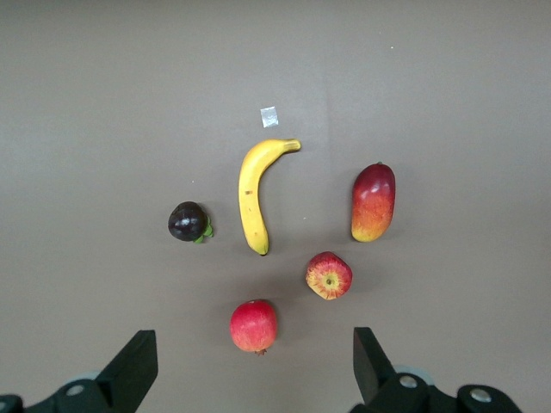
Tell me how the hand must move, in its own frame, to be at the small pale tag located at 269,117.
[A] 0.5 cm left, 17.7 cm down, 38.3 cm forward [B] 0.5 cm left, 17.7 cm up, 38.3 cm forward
[B]

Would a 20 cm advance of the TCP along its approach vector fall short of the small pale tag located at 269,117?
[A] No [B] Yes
[B]

